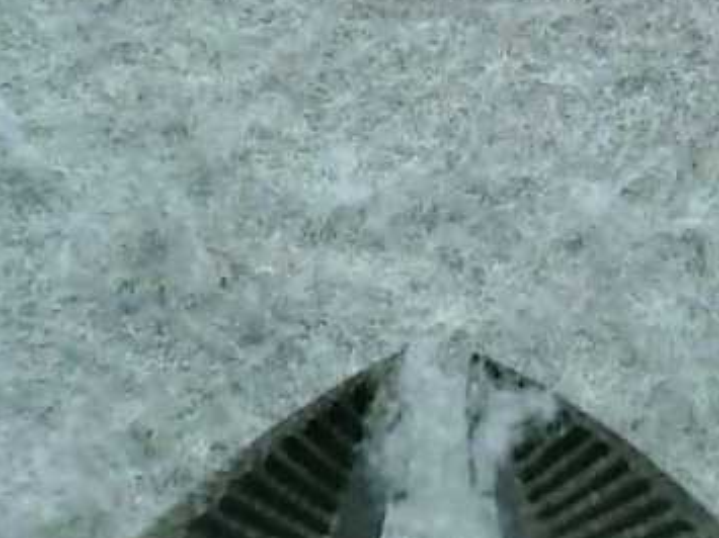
At what distance from the camera does point [562, 316] appear in meters?
0.17
At what distance from the camera does point [557, 488] appear in meters?
0.10
At what distance from the camera does point [73, 235] appear in meters?
0.18
At what distance from the camera does point [211, 272] appear in meters?
0.17
At what distance from the camera does point [229, 237] appear in meters?
0.17
